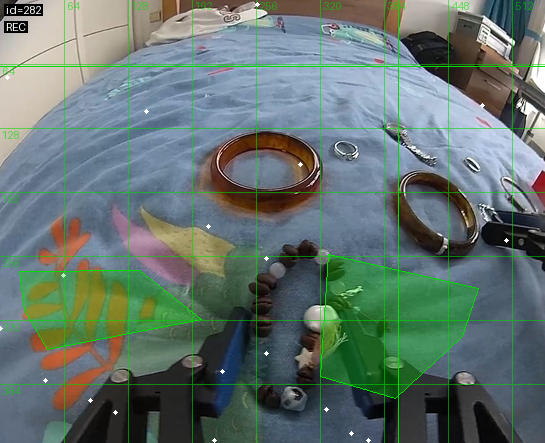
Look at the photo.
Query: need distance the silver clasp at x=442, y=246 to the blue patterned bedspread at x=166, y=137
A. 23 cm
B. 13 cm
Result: A
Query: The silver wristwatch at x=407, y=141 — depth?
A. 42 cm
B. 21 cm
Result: B
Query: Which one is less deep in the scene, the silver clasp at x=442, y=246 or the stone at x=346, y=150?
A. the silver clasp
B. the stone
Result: A
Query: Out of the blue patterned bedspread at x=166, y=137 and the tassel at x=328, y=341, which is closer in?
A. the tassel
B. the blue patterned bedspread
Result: A
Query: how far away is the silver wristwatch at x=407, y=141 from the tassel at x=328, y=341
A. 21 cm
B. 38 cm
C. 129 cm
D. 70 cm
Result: A
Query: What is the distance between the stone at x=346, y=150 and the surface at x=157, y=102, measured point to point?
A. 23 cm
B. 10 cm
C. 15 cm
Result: A
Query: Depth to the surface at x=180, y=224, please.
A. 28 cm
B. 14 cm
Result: B
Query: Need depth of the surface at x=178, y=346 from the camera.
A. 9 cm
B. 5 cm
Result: A
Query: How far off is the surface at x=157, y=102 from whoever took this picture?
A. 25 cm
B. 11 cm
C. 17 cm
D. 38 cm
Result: A
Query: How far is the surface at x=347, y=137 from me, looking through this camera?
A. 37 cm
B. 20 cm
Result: B
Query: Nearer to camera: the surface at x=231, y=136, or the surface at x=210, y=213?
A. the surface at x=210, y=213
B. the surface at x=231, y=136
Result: A
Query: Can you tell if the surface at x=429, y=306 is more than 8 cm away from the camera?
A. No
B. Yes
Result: B
